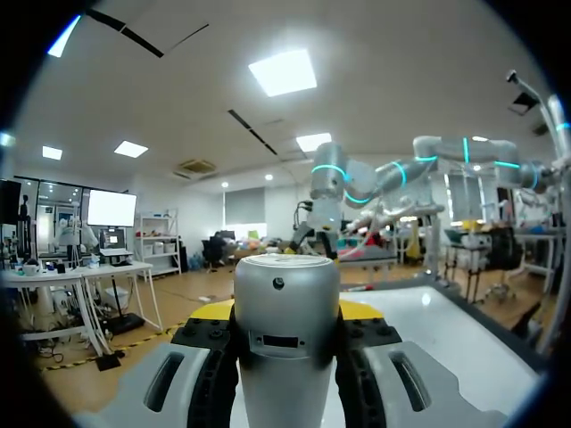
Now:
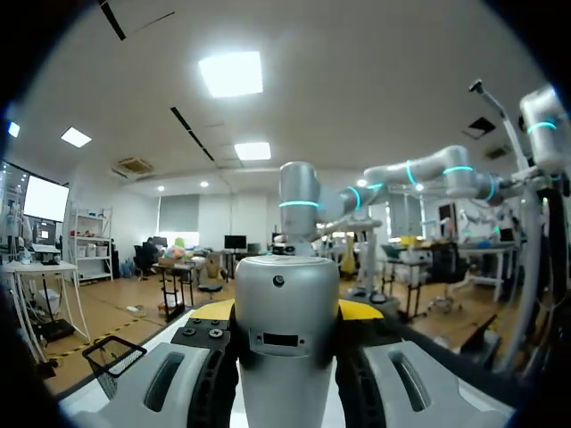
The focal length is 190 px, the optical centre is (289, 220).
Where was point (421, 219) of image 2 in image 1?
[481, 202]
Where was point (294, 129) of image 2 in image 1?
[352, 118]
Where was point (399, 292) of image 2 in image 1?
[460, 278]
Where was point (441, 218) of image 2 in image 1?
[499, 200]
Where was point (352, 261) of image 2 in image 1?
[417, 246]
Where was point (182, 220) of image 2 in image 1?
[248, 213]
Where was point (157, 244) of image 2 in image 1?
[225, 237]
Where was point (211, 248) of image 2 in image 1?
[279, 238]
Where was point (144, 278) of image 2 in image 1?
[213, 270]
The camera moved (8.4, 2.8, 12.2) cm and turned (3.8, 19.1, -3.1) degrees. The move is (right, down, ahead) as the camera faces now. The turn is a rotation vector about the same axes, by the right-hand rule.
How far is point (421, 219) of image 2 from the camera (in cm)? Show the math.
Same point in image 1: (481, 202)
Lens distortion: too large to triangulate
Depth by eye ≈ 441.1 cm
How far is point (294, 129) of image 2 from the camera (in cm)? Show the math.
Same point in image 1: (352, 118)
Lens distortion: too large to triangulate
Depth by eye ≈ 262.7 cm
